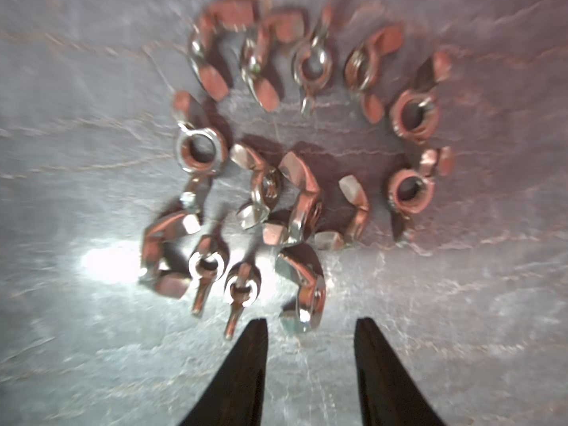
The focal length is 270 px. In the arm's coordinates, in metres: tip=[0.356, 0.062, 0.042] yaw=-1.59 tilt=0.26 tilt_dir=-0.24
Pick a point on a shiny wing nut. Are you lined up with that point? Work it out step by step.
Shiny wing nut: pixel (300, 319)
Where the gripper would land: (306, 295)
Error right in the image ≈ -0.003 m
Error up in the image ≈ -0.013 m
Image right, in the arm's axes = (cos(yaw), sin(yaw)) = (cos(-1.59), sin(-1.59)) = (-0.019, -1.000)
Image up, in the arm's axes = (-sin(yaw), cos(yaw)) = (1.000, -0.019)
Move = error right · image right + error up · image up = -0.003 · (-0.019, -1.000) + (-0.013) · (1.000, -0.019) = (-0.013, 0.003) m
Target = tip + move = (0.356, 0.062) + (-0.013, 0.003) = (0.343, 0.065) m
Length of the move = √((-0.013)² + 0.003²) = 0.013 m
Lined up (within 0.02 m)? 0.013 < 0.02, so yes
